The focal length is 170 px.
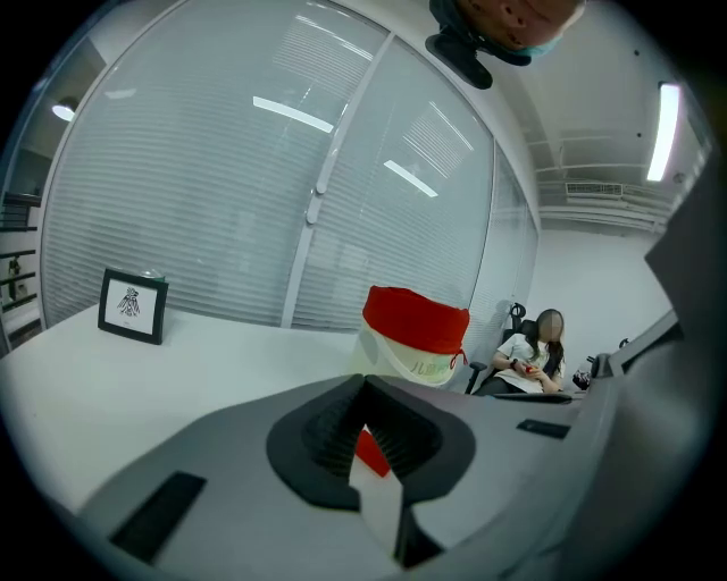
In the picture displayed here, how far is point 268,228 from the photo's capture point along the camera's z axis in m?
0.42

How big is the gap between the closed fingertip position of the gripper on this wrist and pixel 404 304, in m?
0.12

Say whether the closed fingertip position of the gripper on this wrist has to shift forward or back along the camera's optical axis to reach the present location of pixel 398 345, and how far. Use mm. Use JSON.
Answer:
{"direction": "forward", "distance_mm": 109}

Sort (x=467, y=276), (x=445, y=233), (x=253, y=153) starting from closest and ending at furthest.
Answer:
1. (x=253, y=153)
2. (x=445, y=233)
3. (x=467, y=276)

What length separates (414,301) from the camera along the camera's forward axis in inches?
8.44

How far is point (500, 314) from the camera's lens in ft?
4.66

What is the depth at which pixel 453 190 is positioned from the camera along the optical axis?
0.74m

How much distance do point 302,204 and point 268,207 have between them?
96 millimetres

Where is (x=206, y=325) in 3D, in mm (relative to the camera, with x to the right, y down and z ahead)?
(-353, 84, 301)

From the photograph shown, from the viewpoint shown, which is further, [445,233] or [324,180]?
[445,233]

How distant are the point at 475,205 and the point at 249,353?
1232 millimetres

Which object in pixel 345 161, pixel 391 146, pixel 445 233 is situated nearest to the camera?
pixel 345 161

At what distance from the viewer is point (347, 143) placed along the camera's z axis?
46.5cm

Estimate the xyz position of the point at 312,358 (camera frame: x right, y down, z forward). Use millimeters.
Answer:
(-108, 151, 345)

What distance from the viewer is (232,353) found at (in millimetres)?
259

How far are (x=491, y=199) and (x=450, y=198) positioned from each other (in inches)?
20.72

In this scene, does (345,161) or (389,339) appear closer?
(389,339)

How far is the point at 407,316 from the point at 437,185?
0.75 meters

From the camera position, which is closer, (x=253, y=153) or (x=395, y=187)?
(x=253, y=153)

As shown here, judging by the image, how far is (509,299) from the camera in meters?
1.49

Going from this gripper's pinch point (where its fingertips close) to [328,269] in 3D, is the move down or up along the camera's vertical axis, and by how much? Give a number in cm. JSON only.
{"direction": "up", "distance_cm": 11.2}

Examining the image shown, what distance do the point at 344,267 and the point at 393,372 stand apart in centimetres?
39.6

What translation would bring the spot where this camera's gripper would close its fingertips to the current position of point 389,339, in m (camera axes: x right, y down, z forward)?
(0.027, 0.017, 0.115)

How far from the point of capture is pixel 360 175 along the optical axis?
0.51 meters

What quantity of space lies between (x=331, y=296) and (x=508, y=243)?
1605 mm

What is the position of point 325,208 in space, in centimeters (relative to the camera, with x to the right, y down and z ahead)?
(-11.4, -24.2, 48.4)

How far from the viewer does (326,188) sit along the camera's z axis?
46.9 cm
